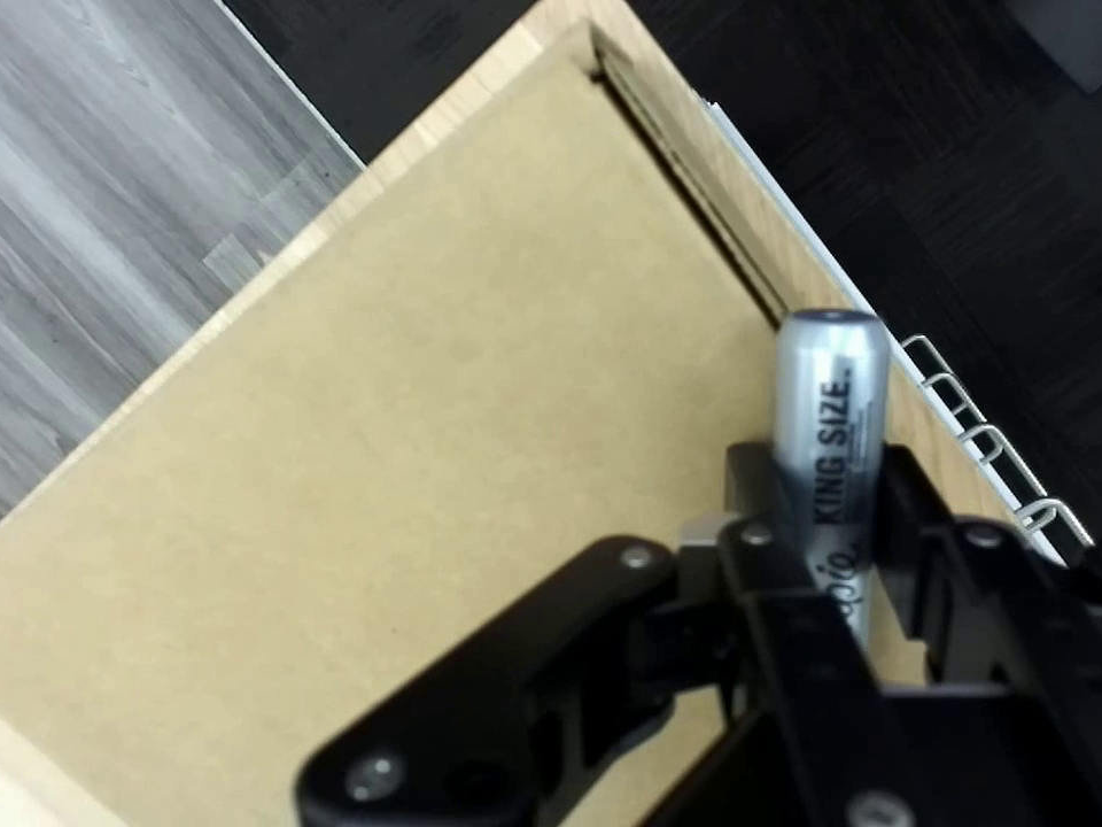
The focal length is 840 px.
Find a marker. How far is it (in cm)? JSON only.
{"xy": [832, 448], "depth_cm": 15.3}
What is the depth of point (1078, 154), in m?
1.021
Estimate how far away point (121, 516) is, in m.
0.187
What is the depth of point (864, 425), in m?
0.152
